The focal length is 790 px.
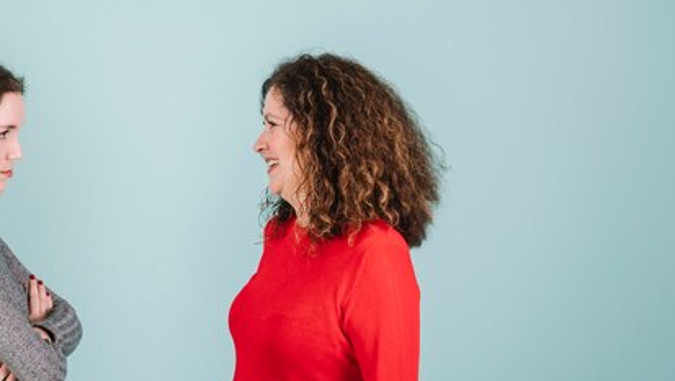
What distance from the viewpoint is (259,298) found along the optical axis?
155 centimetres

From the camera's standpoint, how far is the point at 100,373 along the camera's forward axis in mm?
2628

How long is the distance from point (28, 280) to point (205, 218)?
89cm

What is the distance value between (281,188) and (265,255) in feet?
0.67

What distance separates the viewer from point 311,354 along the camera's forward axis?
4.57 ft

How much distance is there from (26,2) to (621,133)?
202 centimetres

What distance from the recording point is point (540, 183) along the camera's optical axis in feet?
9.01

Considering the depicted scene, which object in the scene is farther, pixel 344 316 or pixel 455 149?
pixel 455 149

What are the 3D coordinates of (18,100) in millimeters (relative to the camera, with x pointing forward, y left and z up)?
(1600, 656, 185)

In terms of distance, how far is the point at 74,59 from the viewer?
2.50 m

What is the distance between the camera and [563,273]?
2.79 metres

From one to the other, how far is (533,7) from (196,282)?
1461 millimetres

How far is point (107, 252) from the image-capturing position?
257cm

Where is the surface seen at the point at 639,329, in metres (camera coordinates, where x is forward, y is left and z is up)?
(2.86, -1.07, -0.49)

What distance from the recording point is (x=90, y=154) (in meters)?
2.52

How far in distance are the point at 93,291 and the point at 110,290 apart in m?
0.05

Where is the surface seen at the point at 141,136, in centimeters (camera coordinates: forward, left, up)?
(255, 64, 18)

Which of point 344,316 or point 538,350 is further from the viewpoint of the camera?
point 538,350

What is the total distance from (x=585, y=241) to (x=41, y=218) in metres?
1.84

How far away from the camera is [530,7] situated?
270 centimetres
